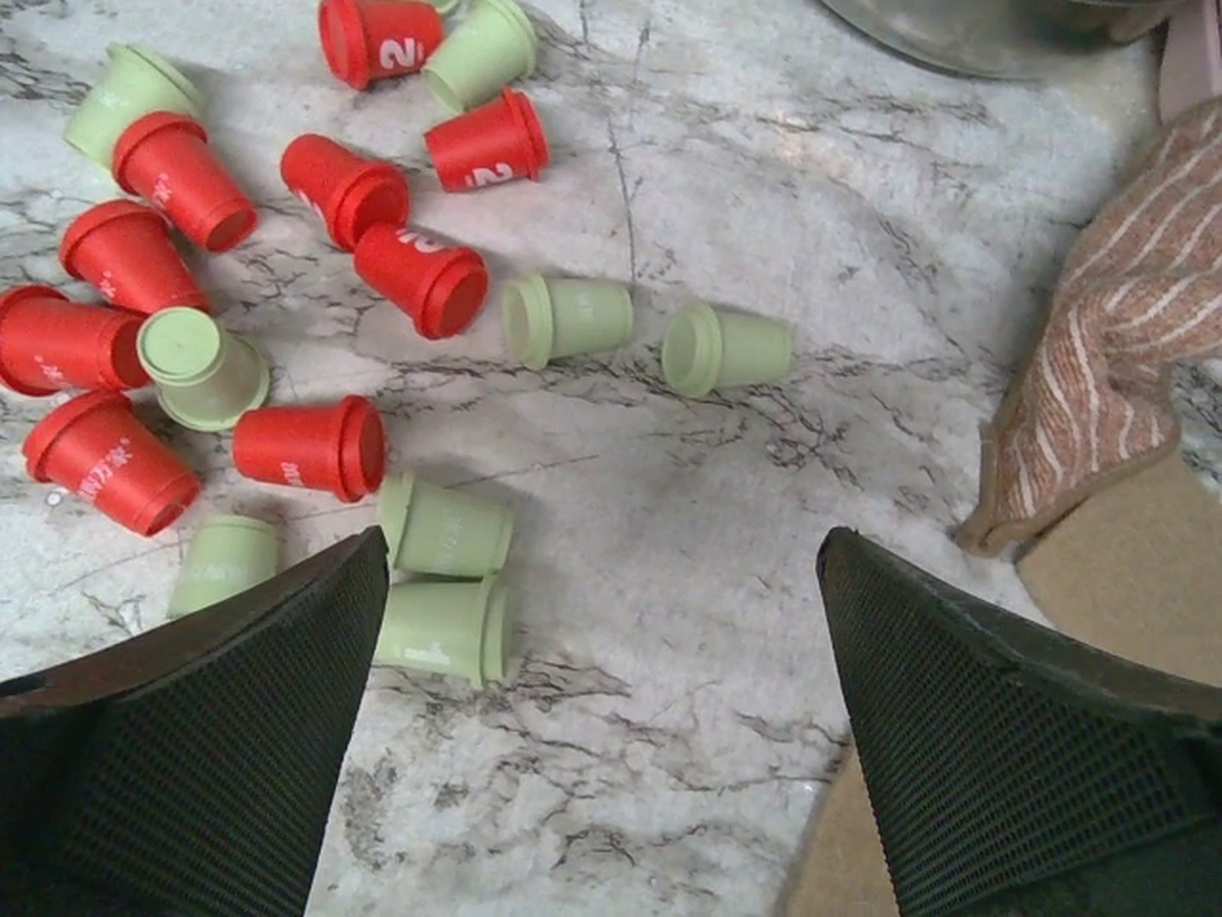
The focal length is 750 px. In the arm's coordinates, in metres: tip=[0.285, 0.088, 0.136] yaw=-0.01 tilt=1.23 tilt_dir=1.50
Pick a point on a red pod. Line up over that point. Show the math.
Red pod: at (90, 447)
Going straight down, the gripper lands at: (544, 635)
Offset right in the picture ≈ -0.144 m
Offset up in the picture ≈ 0.050 m
Picture right, in the arm's axes = (cos(yaw), sin(yaw)) = (cos(-0.01), sin(-0.01)) = (1.000, -0.010)
Picture up, in the arm's axes = (-sin(yaw), cos(yaw)) = (0.010, 1.000)
Move = offset right × picture right + offset up × picture up = -0.144 × (1.000, -0.010) + 0.050 × (0.010, 1.000) = (-0.143, 0.051) m
Target = tip + move = (0.285, 0.088) + (-0.143, 0.051) = (0.142, 0.139) m
Length of the move = √((-0.143)² + 0.051²) = 0.152 m
Already lined up (within 0.02 m)? 0.152 ≥ 0.02, so no
